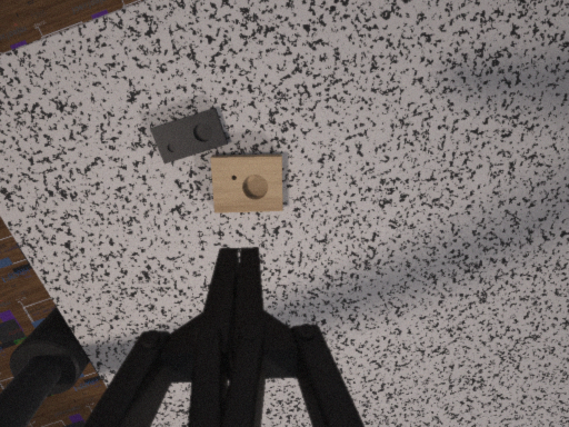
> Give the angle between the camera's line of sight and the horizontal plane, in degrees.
72
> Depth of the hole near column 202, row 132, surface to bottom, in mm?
6
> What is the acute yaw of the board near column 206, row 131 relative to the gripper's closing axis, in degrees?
15
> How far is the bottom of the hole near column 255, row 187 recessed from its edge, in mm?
11
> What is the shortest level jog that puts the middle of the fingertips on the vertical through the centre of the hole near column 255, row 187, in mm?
50
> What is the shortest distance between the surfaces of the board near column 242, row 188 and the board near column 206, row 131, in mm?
8
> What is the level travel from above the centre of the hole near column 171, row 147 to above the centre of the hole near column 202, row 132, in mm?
40
